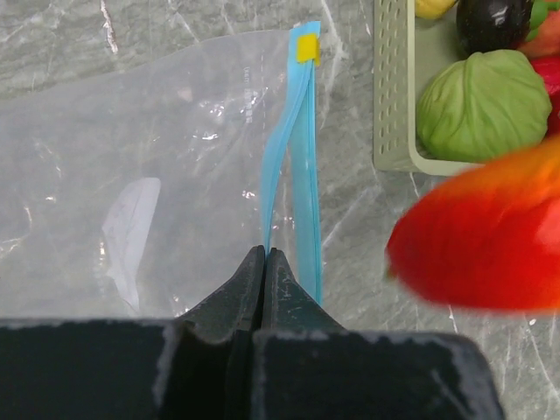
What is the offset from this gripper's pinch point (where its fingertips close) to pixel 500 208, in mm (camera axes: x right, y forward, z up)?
(69, -39, 19)

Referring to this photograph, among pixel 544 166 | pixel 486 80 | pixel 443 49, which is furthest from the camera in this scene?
pixel 443 49

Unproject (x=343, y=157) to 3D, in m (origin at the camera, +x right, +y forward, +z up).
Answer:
(0.058, 0.344, 0.047)

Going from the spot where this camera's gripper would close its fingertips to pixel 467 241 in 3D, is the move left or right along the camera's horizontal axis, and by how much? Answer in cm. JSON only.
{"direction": "right", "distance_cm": 6.2}

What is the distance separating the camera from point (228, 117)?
1.073ft

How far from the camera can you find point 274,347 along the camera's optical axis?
0.033 meters

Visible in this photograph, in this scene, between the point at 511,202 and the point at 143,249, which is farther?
the point at 143,249

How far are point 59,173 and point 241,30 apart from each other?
0.195 meters

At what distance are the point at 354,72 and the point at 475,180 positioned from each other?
0.259 metres

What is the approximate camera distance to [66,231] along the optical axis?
0.300 metres

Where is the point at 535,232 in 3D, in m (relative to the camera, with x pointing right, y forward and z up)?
(0.071, 0.102, -0.006)

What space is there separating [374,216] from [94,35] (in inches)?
11.19

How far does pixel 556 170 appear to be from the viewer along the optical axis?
0.337ft

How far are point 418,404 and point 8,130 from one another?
0.355 metres

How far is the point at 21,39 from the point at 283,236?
26.3cm

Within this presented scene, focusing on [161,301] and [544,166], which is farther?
[161,301]

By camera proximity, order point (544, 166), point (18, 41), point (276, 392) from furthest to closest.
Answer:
point (18, 41), point (544, 166), point (276, 392)

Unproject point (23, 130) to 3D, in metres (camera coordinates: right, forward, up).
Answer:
(-0.202, 0.297, 0.062)

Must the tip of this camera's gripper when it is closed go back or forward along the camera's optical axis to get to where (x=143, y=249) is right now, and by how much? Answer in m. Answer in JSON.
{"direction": "forward", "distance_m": 0.160}

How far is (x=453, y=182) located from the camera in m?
0.127

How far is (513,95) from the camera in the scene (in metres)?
0.272

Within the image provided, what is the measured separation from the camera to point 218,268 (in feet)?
1.049

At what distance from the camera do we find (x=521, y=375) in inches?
14.48

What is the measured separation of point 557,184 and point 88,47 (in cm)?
33.6

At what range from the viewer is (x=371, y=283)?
0.344 m

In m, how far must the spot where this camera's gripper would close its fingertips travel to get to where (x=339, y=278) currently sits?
0.203

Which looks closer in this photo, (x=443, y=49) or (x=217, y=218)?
(x=217, y=218)
